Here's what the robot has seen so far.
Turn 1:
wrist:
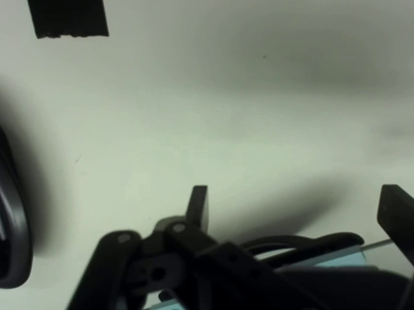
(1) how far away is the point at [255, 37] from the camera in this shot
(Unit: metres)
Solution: 0.169
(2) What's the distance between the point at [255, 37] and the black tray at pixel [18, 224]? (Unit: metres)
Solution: 0.210
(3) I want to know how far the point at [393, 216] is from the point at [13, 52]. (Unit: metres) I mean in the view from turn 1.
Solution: 0.242
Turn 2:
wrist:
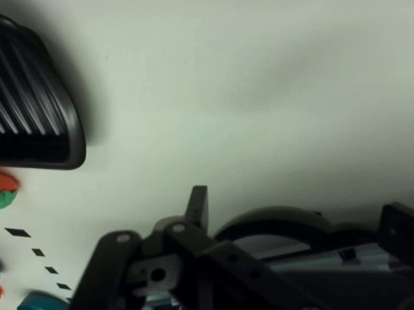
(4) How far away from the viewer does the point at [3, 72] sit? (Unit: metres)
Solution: 0.299
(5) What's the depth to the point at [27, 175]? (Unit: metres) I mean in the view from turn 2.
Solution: 0.410
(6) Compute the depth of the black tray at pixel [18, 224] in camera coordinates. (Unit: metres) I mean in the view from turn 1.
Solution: 0.239
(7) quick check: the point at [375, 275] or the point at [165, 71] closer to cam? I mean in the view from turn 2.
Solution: point at [375, 275]
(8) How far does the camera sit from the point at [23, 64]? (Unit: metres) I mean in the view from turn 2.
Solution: 0.283
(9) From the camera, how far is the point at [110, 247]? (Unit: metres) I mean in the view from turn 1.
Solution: 0.105
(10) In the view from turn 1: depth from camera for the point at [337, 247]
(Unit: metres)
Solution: 0.152
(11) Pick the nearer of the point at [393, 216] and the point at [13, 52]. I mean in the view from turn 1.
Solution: point at [393, 216]
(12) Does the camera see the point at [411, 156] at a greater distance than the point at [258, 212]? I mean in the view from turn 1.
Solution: No
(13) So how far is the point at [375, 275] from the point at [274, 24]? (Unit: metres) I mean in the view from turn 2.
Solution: 0.178
